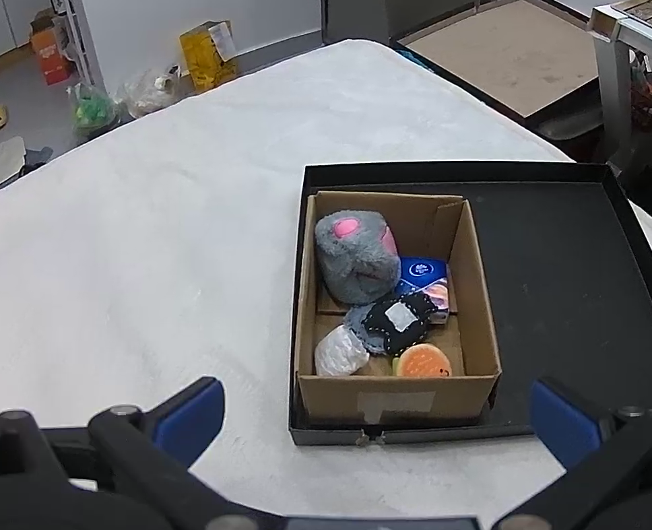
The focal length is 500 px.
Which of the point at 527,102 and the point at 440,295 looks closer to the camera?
the point at 440,295

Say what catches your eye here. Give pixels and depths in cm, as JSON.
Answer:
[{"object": "blue packet", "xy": [422, 273], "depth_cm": 50.0}, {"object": "dark stitched pouch", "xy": [392, 326], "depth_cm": 44.8}, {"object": "shallow black tray", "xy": [574, 279], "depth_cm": 52.2}, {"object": "orange round toy", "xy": [424, 361], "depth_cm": 42.3}, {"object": "white crumpled bag", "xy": [341, 353], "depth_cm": 42.6}, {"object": "brown board", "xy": [513, 50], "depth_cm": 88.4}]

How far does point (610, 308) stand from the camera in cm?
49.5

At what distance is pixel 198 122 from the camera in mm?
784

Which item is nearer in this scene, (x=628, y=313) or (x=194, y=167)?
(x=628, y=313)

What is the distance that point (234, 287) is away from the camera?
21.76 inches

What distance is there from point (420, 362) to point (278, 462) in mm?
153

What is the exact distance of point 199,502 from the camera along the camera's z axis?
66 mm

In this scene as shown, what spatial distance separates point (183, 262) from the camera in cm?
58.4

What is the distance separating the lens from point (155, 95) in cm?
158.9

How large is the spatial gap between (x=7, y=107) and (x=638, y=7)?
91.92 inches

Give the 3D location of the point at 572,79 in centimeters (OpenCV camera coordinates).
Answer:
(45.8, -35.2, 81.3)

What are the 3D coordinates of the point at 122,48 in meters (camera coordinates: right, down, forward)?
(-0.715, -0.735, 1.512)

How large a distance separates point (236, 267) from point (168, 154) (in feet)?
0.903

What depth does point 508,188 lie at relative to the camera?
0.621 m

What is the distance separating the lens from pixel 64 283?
574 millimetres

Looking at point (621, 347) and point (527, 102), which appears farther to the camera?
point (527, 102)

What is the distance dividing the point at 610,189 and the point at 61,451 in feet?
2.258
